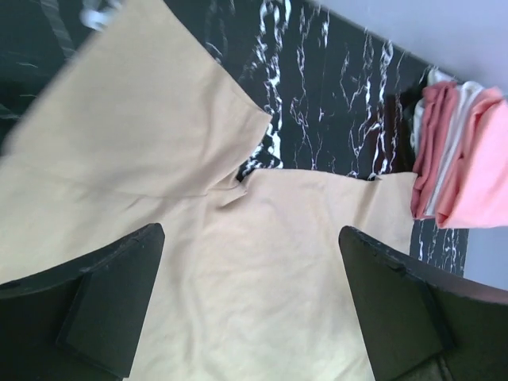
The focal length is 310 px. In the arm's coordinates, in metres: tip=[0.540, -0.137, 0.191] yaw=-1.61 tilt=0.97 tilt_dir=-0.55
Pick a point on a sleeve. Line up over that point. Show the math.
Sleeve: pixel (141, 117)
Going straight down, the gripper lands at: (149, 204)
Offset right in the picture ≈ -0.007 m
Offset up in the picture ≈ 0.079 m
Picture right, in the arm's axes = (cos(yaw), sin(yaw)) = (cos(-1.61), sin(-1.61)) = (-0.039, -0.999)
Picture up, in the arm's axes = (-sin(yaw), cos(yaw)) = (0.999, -0.039)
Move = offset right × picture right + offset up × picture up = -0.007 × (-0.039, -0.999) + 0.079 × (0.999, -0.039) = (0.079, 0.004) m
New position = tip + move = (0.540, -0.137) + (0.079, 0.004) = (0.619, -0.133) m
Length of the move = √(0.079² + 0.004²) = 0.079 m
Already lined up (within 0.02 m)? 0.079 ≥ 0.02, so no
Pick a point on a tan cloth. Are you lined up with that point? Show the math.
Tan cloth: pixel (138, 138)
Going straight down, the gripper lands at: (149, 204)
Offset right in the picture ≈ -0.009 m
Offset up in the picture ≈ 0.060 m
Picture right, in the arm's axes = (cos(yaw), sin(yaw)) = (cos(-1.61), sin(-1.61)) = (-0.039, -0.999)
Picture up, in the arm's axes = (-sin(yaw), cos(yaw)) = (0.999, -0.039)
Move = offset right × picture right + offset up × picture up = -0.009 × (-0.039, -0.999) + 0.060 × (0.999, -0.039) = (0.060, 0.007) m
New position = tip + move = (0.540, -0.137) + (0.060, 0.007) = (0.600, -0.130) m
Length of the move = √(0.060² + 0.007²) = 0.060 m
Lined up (within 0.02 m)? 0.060 ≥ 0.02, so no
